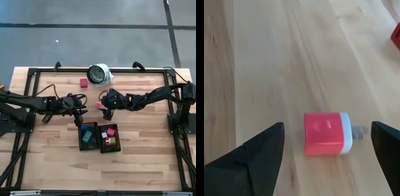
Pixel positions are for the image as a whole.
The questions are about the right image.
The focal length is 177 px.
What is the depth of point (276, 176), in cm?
8.9
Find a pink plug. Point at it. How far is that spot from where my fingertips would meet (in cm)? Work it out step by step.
Where the fingertips would meet: at (332, 128), depth ≈ 10.9 cm
Pink plug: at (326, 133), depth ≈ 12.3 cm
Forward = object depth - fingertip depth = 12.3 - 10.9 = 1.4 cm
Right of the fingertips ≈ -0.2 cm
Down from the fingertips ≈ 0.6 cm
Distance = √(forward² + right² + down²) = √(1.4² + (-0.2)² + 0.6²) = 1.5 cm
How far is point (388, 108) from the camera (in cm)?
17.6
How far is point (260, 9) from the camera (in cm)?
22.8
